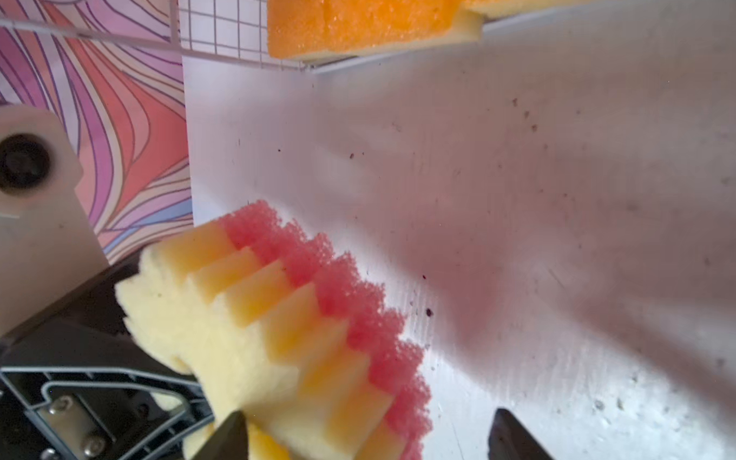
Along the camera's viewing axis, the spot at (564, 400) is 0.12 m out.
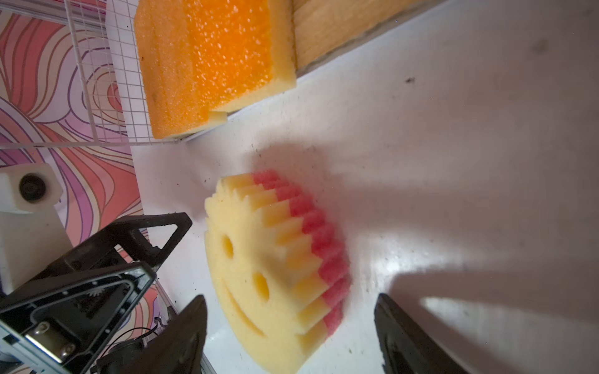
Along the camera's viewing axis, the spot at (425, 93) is 0.07 m out.
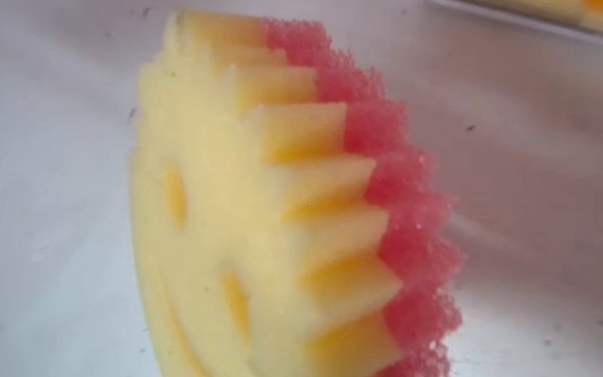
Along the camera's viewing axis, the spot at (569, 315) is 0.16 m out.
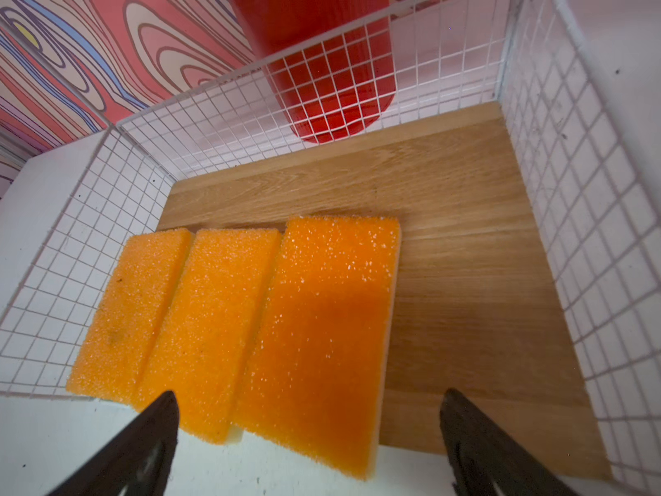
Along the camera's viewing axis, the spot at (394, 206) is 0.18 m out.
